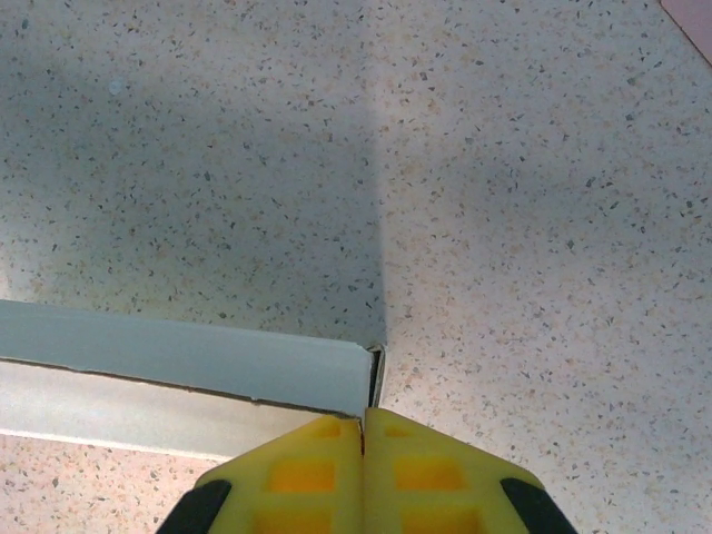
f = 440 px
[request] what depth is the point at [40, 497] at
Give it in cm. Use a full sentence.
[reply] The point at [40, 497] has a depth from the camera of 24.4 cm.
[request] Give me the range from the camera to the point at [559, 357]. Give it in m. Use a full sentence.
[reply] The range from the camera to the point at [559, 357] is 0.215 m.
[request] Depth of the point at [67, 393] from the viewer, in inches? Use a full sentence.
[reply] From the lens, the point at [67, 393] is about 4.5 in away.
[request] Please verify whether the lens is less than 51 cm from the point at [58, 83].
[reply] Yes.
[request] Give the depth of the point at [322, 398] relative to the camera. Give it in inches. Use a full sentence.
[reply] The estimated depth of the point at [322, 398] from the camera is 4.2 in.
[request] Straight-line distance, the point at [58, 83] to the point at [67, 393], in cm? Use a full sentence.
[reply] The distance from the point at [58, 83] to the point at [67, 393] is 20.4 cm.
